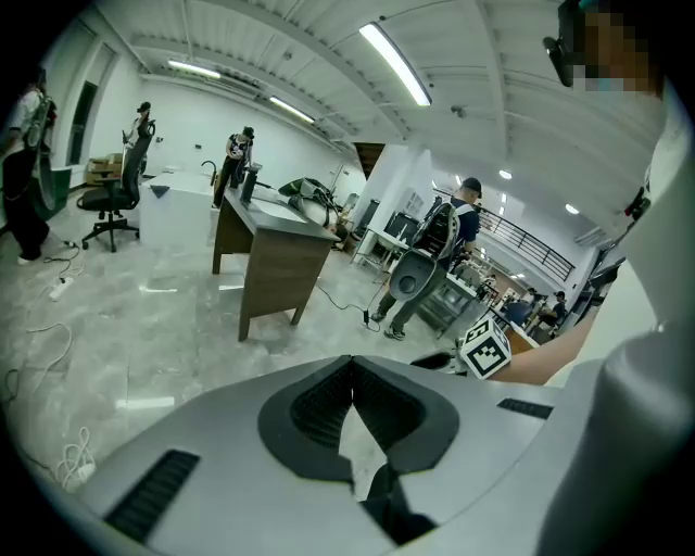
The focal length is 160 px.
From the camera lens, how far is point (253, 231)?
612 millimetres

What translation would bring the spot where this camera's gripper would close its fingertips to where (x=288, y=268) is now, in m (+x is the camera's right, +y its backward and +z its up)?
(-0.324, -0.723, 0.094)

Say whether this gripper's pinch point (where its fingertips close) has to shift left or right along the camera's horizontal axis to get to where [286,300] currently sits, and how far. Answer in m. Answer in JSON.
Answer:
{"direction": "left", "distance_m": 0.392}

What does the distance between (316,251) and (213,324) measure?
0.815 metres

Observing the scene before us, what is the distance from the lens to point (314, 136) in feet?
12.288

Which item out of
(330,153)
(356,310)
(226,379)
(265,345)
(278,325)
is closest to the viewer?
(226,379)

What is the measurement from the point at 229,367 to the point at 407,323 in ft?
6.540

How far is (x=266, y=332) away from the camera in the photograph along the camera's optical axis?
102.2cm

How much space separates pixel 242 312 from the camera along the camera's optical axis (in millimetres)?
771

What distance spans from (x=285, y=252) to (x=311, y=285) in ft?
1.155

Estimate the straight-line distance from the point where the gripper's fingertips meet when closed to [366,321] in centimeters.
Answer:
159.5

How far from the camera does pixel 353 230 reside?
3637mm

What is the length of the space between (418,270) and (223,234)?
5.305 feet

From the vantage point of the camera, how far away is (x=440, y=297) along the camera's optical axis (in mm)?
2321

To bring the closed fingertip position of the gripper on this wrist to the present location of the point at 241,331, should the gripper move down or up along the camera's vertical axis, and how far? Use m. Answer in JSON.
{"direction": "down", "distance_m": 0.270}

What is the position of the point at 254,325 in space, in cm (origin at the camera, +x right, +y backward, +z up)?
(-64.8, -102.2, -33.7)

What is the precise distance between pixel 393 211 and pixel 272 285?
295.8 centimetres

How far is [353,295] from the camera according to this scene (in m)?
2.041

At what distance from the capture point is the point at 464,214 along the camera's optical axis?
3.843ft

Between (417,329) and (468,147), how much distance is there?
10.079 feet

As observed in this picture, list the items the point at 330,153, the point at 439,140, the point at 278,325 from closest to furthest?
the point at 278,325 < the point at 439,140 < the point at 330,153

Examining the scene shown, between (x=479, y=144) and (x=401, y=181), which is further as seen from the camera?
(x=401, y=181)

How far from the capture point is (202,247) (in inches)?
54.05

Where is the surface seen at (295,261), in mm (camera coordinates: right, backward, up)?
(-277, -841, 81)

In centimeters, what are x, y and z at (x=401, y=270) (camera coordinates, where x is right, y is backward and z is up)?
(47.2, -143.4, 5.0)

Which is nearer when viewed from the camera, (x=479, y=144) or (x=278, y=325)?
(x=278, y=325)

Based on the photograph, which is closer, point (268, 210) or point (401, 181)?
point (268, 210)
